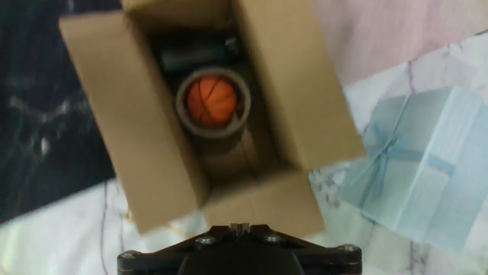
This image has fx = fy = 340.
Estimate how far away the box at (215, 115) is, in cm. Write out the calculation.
Actual span: about 19.9 cm
Endpoints: (110, 154), (334, 72)
Span in pixels = sqrt((334 - 110)^2 + (154 - 72)^2) = 239 px
Distance = focal length * actual span / span in pixels = 340 * 19.9 / 239 = 28.3 cm
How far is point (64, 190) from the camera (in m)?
0.436
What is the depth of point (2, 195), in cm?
43.2
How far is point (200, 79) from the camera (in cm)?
37.3
